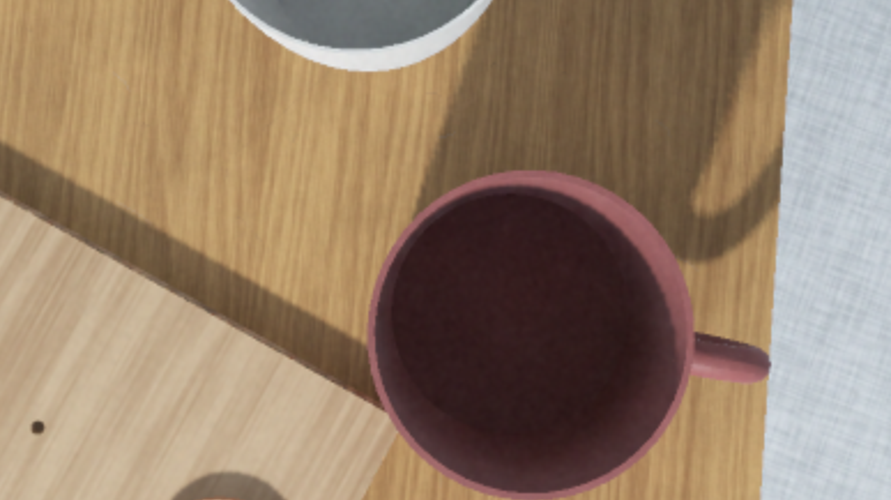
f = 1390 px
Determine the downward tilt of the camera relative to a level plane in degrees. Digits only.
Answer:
89
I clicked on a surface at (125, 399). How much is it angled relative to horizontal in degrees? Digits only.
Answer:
0
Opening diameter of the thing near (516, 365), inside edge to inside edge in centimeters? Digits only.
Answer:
8.3
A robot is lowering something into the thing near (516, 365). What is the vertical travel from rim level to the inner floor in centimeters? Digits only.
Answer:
9.7
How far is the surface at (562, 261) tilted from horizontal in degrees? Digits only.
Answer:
0
